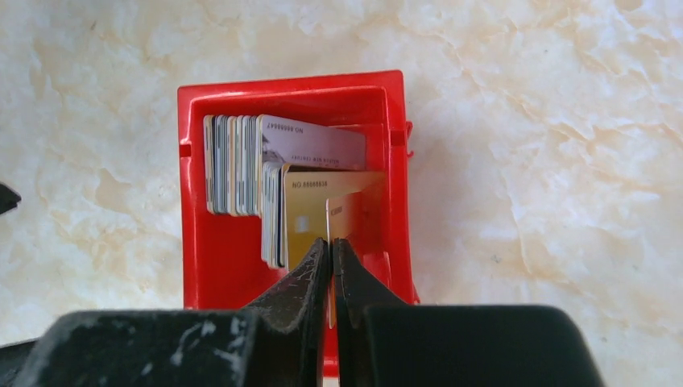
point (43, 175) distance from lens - 283 millimetres
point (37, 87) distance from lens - 283 millimetres
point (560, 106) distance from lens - 234 millimetres
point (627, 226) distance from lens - 229 millimetres
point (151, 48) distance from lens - 271 millimetres
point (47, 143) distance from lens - 282 millimetres
